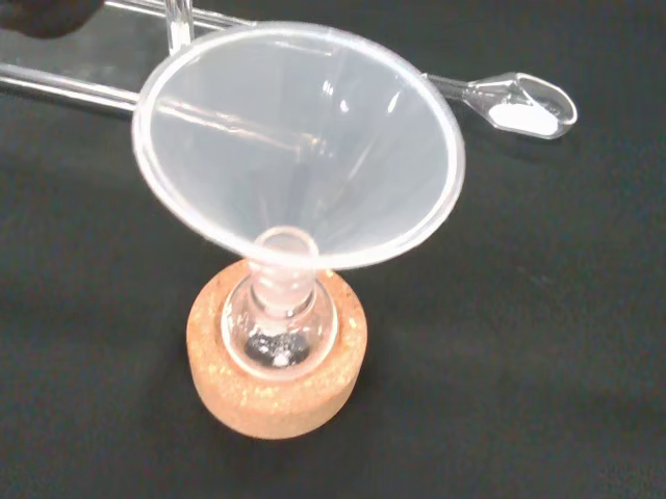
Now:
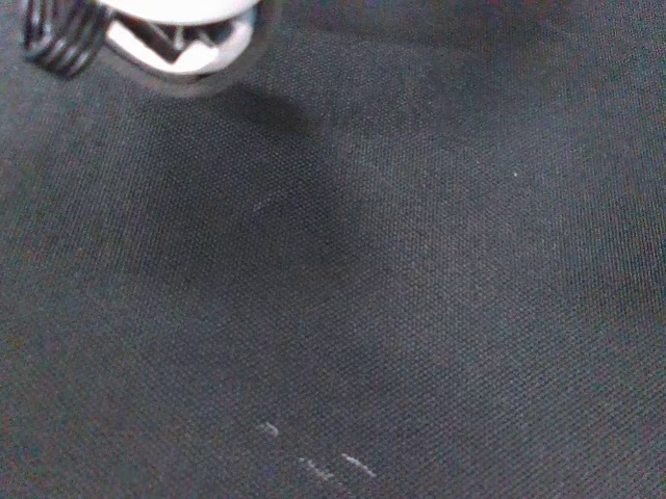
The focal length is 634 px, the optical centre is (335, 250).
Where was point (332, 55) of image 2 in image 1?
[527, 166]
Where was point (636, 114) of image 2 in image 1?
[635, 195]
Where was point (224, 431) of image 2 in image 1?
[509, 269]
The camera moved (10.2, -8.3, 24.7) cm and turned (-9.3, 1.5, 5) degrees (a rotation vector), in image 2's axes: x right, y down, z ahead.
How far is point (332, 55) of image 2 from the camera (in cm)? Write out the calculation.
In image 1: (527, 166)
Lens distortion: small
Without the rotation = (527, 166) rotated by (9.3, -1.5, -5) degrees = (503, 43)
Shift in x = 503 − 332 = 171 px
Pixels from centre = 503 − 335 = 168 px
Depth = (focal length × move right − pixels from centre × move ahead) ÷ shift = (634 × 10.2 − 168 × 24.7) ÷ 171 = (6466.8 − 4149.6) ÷ 171 = 2317.2 ÷ 171 = 13.6 cm
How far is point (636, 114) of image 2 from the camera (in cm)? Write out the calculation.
In image 1: (635, 195)
Lens distortion: small
Without the rotation = (635, 195) rotated by (9.3, -1.5, -5) degrees = (613, 64)
Shift in y = 64 − 114 = -50 px
Pixels from centre = 64 − 250 = -186 px
Depth = (focal length × move down − pixels from centre × move ahead) ÷ shift = (634 × (-8.3) − (-186) × 24.7) ÷ (-50) = (-5262.2 − (-4594.2)) ÷ (-50) = -668 ÷ (-50) = 13.4 cm
